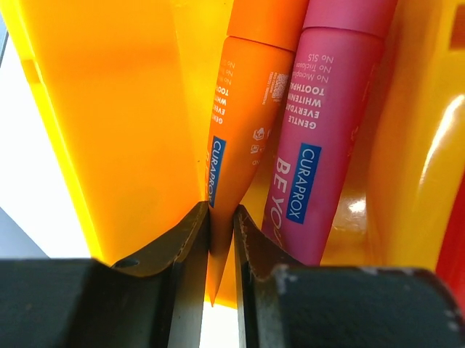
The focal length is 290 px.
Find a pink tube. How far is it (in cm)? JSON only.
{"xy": [341, 45], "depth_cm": 8.8}
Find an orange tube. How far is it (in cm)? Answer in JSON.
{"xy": [257, 57], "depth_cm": 10.2}
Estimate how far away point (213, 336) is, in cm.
25.1
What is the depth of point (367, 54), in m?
0.088
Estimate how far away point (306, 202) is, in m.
0.107
